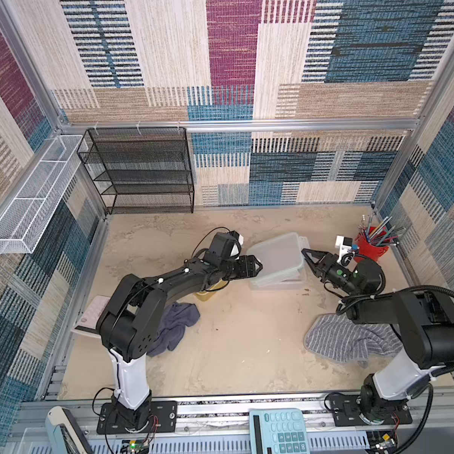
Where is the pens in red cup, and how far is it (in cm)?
(379, 234), 100.1 cm
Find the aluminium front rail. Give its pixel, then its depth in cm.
(344, 414), 74.5 cm
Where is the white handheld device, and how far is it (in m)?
(64, 436), 0.701 m
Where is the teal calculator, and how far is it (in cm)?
(271, 430), 71.0 cm
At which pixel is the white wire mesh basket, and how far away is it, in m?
(23, 221), 0.734 m
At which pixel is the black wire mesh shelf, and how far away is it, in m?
(132, 169), 1.111 m
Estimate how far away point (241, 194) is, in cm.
121.9
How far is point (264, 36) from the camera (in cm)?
76.7
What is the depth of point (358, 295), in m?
0.740
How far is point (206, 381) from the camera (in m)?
0.804
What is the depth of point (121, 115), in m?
0.938
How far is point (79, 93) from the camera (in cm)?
88.1
